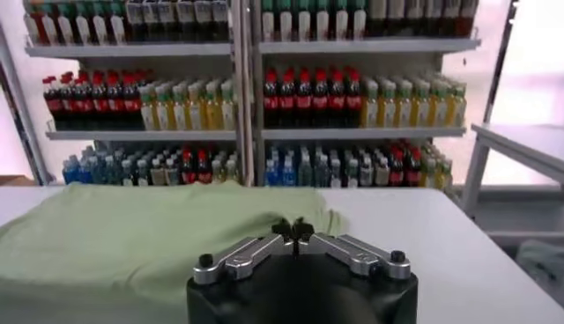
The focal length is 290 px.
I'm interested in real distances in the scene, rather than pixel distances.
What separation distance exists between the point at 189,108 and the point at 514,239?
1.648m

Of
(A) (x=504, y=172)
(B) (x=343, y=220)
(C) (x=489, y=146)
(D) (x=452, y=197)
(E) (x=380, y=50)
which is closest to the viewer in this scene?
(B) (x=343, y=220)

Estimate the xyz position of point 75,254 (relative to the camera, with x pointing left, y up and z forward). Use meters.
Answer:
(0.298, -0.126, 0.411)

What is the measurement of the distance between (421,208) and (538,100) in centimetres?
184.1

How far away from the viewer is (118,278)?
0.354 metres

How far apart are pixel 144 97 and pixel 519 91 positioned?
2.070 meters

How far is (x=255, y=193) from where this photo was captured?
0.577 m

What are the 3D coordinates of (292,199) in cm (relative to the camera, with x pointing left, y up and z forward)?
(-1.3, -6.4, 55.6)

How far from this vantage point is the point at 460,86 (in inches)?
46.97

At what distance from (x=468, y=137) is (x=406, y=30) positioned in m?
0.880

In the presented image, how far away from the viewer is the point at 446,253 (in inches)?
16.22

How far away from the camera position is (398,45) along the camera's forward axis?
1.129 m

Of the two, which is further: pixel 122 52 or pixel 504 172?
pixel 504 172

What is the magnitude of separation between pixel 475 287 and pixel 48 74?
2.363 metres

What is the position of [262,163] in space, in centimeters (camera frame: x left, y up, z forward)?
(10.4, 1.0, 130.6)

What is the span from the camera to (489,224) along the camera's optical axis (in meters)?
1.779

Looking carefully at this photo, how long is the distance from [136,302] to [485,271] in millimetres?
434

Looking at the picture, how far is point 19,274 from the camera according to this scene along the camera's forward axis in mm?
377

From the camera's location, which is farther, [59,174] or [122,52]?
[59,174]

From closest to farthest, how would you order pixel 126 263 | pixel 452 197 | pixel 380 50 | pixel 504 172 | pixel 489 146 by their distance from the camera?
pixel 126 263
pixel 489 146
pixel 380 50
pixel 452 197
pixel 504 172

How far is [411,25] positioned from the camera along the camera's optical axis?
114.7 cm

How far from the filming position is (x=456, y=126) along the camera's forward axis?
1246 mm

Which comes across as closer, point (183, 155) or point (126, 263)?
point (126, 263)
